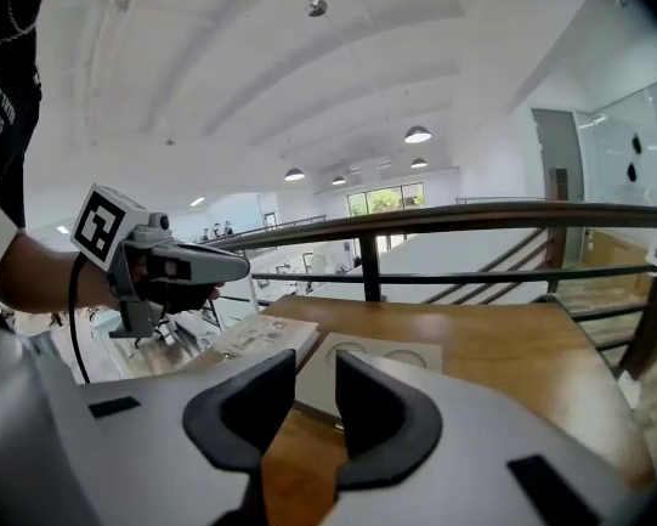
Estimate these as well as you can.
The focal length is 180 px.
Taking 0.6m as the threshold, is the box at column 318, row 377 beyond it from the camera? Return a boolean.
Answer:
false
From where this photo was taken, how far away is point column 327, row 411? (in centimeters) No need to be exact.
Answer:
From the viewpoint of this photo, point column 327, row 411 is 23cm away.
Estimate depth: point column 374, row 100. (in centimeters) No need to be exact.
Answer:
Looking through the camera, point column 374, row 100 is about 345cm away.
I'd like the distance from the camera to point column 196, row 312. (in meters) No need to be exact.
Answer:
Point column 196, row 312 appears at a camera distance of 1.36m.
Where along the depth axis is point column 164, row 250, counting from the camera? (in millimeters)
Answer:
In camera coordinates, point column 164, row 250 has a depth of 142mm.
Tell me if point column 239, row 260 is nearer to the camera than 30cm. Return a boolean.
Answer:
true
